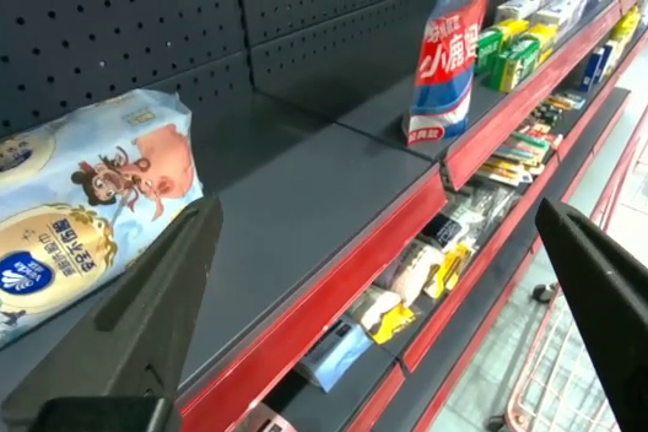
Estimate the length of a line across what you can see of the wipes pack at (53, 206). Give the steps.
Actual size ≈ 11.2 cm
Opposite edges: (11, 138), (101, 283)
Size in pixels = sqrt((101 - 11)^2 + (283 - 138)^2) = 171 px
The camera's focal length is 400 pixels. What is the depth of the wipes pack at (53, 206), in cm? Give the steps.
Distance from the camera = focal length * actual size / size in pixels = 400 * 11.2 / 171 = 26.2 cm
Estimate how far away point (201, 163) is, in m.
0.431
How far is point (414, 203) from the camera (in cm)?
39.6
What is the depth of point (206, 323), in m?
0.281
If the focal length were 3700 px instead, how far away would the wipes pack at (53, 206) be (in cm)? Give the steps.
Distance from the camera = focal length * actual size / size in pixels = 3700 * 11.2 / 171 = 242.3 cm
